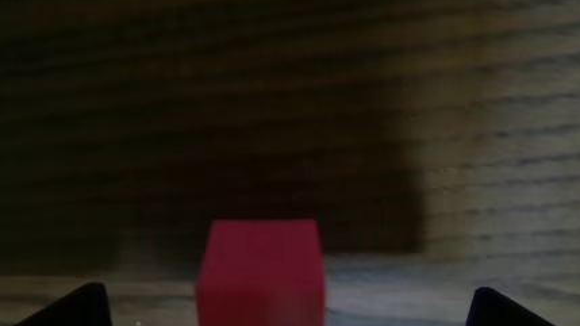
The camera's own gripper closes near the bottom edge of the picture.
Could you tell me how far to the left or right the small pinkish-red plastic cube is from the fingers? Should be 0.3 centimeters to the left.
